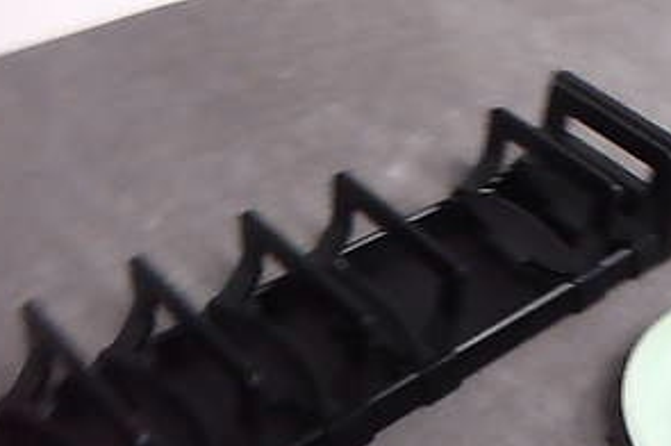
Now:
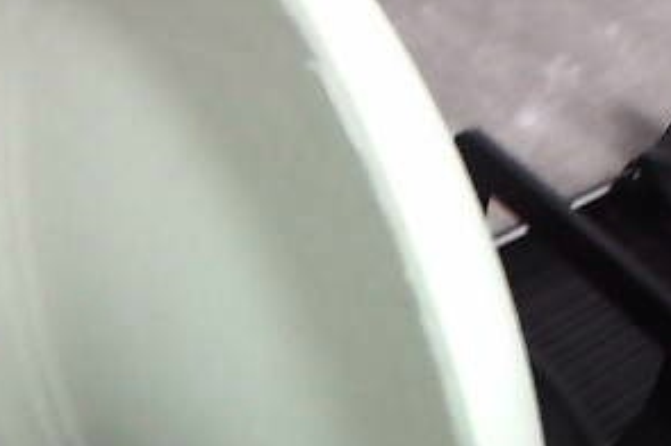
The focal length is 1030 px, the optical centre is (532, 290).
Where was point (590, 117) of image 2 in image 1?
[434, 168]
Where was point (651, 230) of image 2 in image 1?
[464, 231]
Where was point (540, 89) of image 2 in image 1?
[404, 153]
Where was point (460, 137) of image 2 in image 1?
[337, 176]
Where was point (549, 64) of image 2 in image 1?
[411, 137]
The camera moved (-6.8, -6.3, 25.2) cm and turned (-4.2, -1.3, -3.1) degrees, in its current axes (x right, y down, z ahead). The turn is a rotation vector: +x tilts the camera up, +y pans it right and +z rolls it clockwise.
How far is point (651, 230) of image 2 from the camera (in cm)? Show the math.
Match in image 1: (464, 231)
Lens distortion: small
Without the rotation = (464, 231) rotated by (4.2, 1.3, 3.1) degrees = (492, 152)
Disparity in x = 492 - 651 = -159 px
Pixels from centre = 492 - 532 = -40 px
Depth = (focal length * move right - pixels from centre * move ahead) / disparity = (1030 * (-6.8) - (-40) * 25.2) / (-159) = (-7004 - (-1008)) / (-159) = -5996 / (-159) = 37.7 cm
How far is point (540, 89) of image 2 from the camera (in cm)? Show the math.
Match in image 1: (404, 153)
Lens distortion: small
Without the rotation = (404, 153) rotated by (4.2, 1.3, 3.1) degrees = (436, 70)
Disparity in x = 436 - 540 = -104 px
Pixels from centre = 436 - 532 = -96 px
Depth = (focal length * move right - pixels from centre * move ahead) / disparity = (1030 * (-6.8) - (-96) * 25.2) / (-104) = (-7004 - (-2419.2)) / (-104) = -4584.8 / (-104) = 44.1 cm
